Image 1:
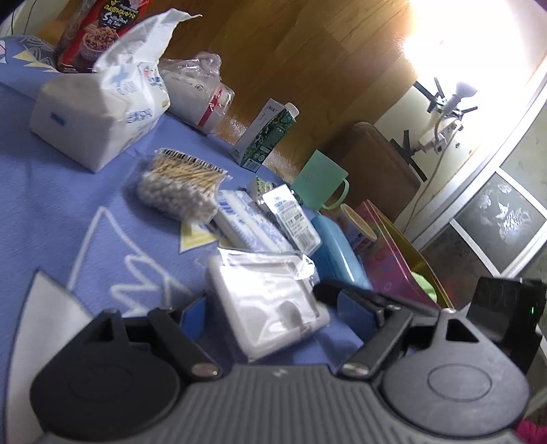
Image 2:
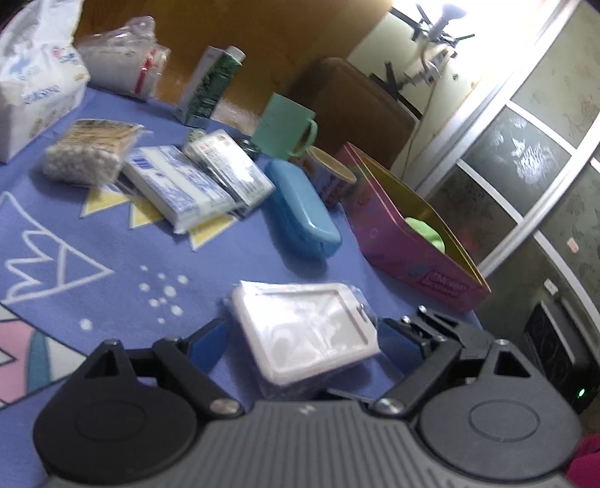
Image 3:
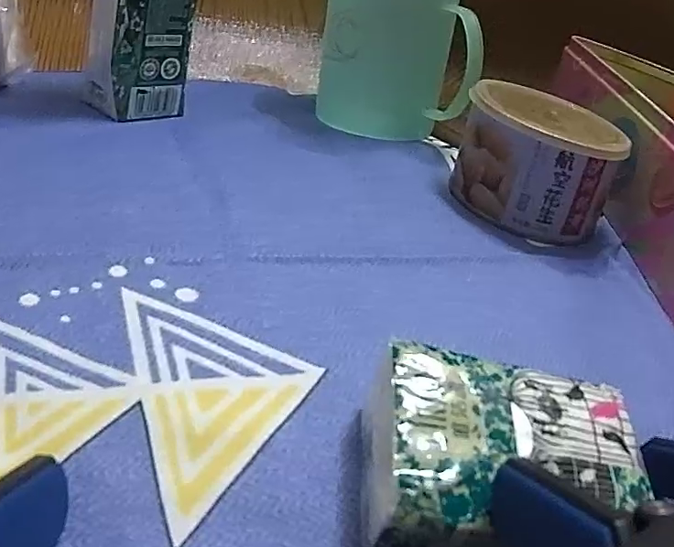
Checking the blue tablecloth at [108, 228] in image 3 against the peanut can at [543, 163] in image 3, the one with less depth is the blue tablecloth.
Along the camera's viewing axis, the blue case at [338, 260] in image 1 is 11.4 inches out.
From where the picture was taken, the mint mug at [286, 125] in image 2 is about 16.0 inches away.
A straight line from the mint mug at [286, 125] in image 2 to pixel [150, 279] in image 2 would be 13.8 inches long.
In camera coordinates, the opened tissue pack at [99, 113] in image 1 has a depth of 5.0 inches.
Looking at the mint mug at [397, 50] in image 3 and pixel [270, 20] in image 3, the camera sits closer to the mint mug at [397, 50] in image 3.
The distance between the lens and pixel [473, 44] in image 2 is 20.3 inches.
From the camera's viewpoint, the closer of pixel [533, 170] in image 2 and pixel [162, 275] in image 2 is pixel [162, 275] in image 2.
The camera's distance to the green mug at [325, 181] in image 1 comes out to 18.2 inches.
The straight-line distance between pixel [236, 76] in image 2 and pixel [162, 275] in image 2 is 18.0 inches.
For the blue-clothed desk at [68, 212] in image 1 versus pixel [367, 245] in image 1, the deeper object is pixel [367, 245] in image 1.
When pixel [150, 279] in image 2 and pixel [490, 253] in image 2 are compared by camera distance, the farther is pixel [490, 253] in image 2.
